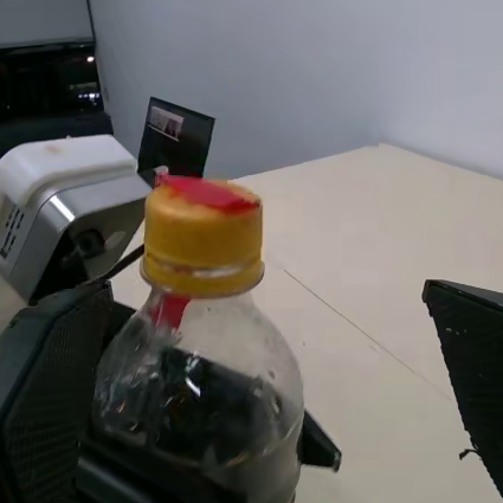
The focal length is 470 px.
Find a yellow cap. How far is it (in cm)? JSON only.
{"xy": [201, 237], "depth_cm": 10.0}
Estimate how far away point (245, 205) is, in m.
0.103
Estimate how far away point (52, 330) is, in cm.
7.2
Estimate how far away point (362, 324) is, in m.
0.415
